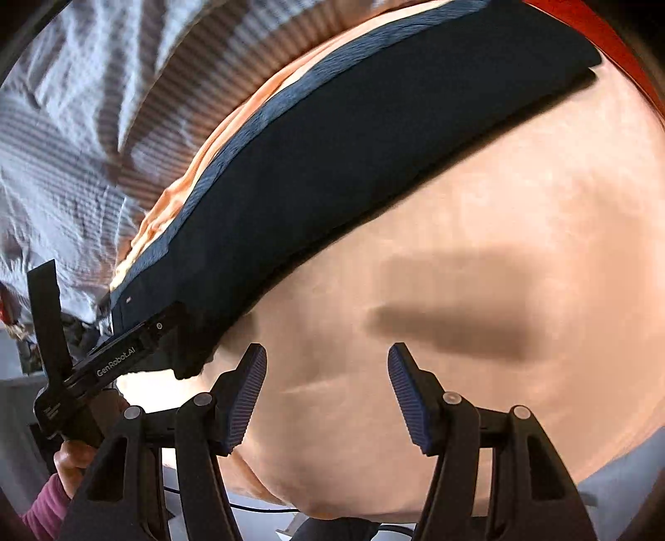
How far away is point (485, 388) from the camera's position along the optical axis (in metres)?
0.119

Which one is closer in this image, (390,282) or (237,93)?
(390,282)

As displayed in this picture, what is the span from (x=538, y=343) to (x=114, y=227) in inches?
21.76

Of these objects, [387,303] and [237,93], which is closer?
[387,303]

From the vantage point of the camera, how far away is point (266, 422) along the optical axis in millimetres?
208

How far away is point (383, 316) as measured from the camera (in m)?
0.157

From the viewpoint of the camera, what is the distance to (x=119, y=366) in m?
0.150

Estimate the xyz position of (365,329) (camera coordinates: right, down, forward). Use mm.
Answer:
(25, 32, 163)

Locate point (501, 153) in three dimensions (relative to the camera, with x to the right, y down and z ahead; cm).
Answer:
(10.7, -7.7, 11.5)

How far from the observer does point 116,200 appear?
0.282m

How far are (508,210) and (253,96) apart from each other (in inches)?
10.39

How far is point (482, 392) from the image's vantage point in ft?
0.392

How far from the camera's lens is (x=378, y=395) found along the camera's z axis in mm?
155

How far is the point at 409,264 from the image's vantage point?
5.87 inches

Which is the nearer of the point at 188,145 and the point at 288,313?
the point at 288,313

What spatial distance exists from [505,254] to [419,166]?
75mm

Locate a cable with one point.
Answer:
[257, 510]

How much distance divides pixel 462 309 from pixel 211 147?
316mm
